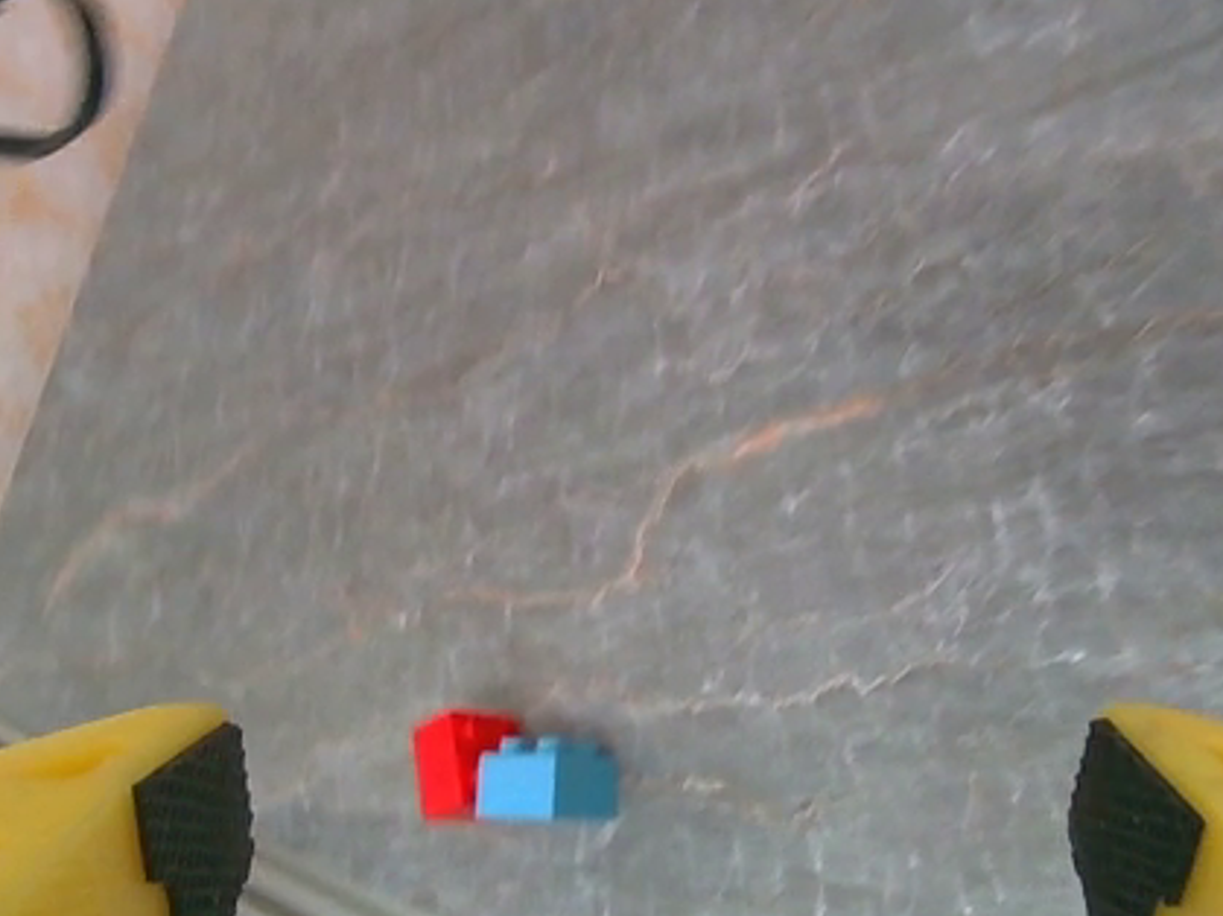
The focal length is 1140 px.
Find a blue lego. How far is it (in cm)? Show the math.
Location: (541, 780)
Edge pixels: (480, 778), (617, 778)
Size in pixels = 617 − 480 = 137 px
Actual size ≈ 4.4 cm
Depth = focal length × actual size / size in pixels = 1140 × 4.4 / 137 = 36.6 cm
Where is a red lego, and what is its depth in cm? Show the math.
Location: (450, 742)
Edge pixels: (468, 713), (468, 818)
Size in pixels = 818 − 713 = 105 px
Actual size ≈ 3.3 cm
Depth = focal length × actual size / size in pixels = 1140 × 3.3 / 105 = 35.8 cm
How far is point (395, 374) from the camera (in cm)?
50.7
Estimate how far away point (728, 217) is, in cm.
42.5
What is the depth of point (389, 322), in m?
0.524
